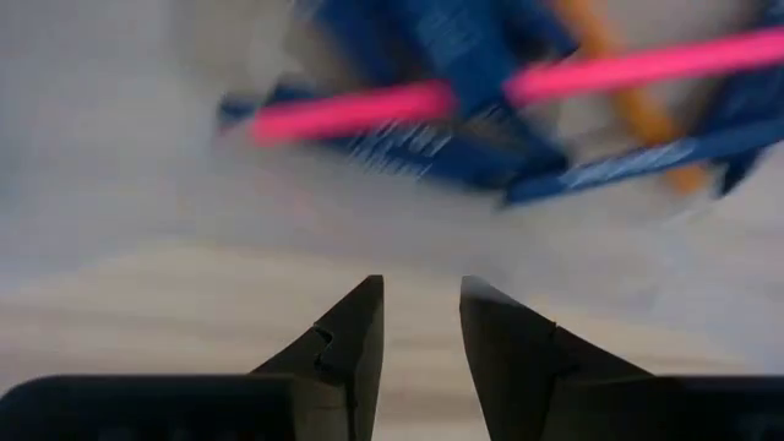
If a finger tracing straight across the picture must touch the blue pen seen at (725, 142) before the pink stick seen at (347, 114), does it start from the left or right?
right
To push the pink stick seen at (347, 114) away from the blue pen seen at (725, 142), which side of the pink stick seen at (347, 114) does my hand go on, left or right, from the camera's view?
right
